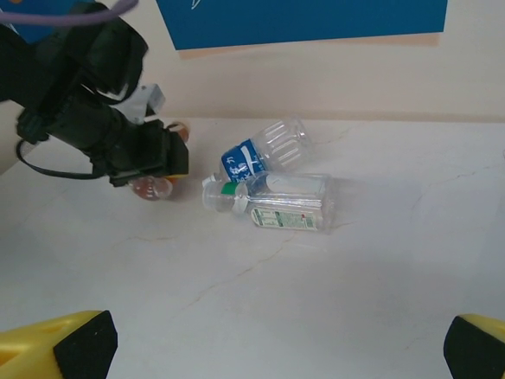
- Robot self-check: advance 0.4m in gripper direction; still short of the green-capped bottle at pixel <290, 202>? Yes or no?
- No.
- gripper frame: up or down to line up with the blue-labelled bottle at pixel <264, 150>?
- In the end effector's frame, pointing straight at the blue-labelled bottle at pixel <264, 150> requires the gripper to move down.
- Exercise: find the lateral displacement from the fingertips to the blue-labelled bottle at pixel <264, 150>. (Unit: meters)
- Around 0.019m left.
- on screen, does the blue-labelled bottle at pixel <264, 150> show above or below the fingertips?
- The blue-labelled bottle at pixel <264, 150> appears above the fingertips in the picture.
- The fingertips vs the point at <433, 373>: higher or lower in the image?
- The fingertips are higher in the image.
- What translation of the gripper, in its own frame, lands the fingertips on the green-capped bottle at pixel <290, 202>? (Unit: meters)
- In the gripper frame, the offset from the fingertips to the green-capped bottle at pixel <290, 202> is 0.013m right, 0.094m down and 0.275m forward.
